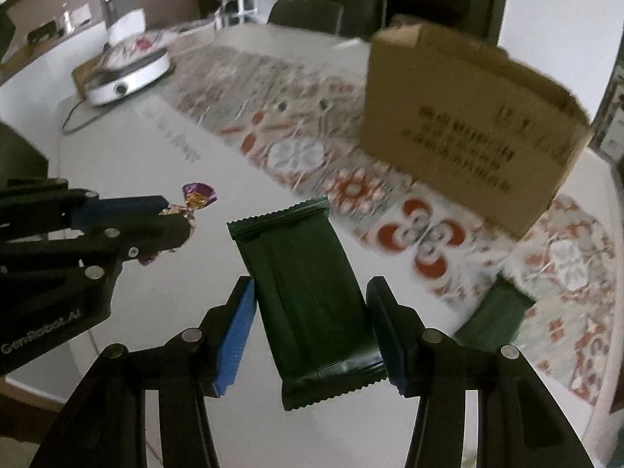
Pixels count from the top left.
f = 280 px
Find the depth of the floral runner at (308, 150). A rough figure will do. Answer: 35cm
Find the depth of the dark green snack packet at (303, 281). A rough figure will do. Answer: 11cm
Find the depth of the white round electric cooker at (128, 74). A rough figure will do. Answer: 48cm
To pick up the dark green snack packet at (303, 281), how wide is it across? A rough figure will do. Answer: 4cm
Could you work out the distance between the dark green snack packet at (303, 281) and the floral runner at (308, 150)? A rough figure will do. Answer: 26cm
